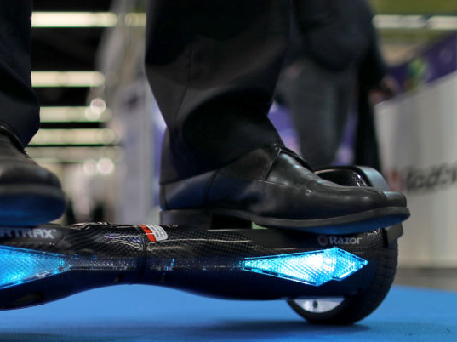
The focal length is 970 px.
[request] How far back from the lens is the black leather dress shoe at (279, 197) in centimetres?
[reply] Maybe 100.0 centimeters.
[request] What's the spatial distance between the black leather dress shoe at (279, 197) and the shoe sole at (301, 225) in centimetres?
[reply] Close to 3.7 centimeters.
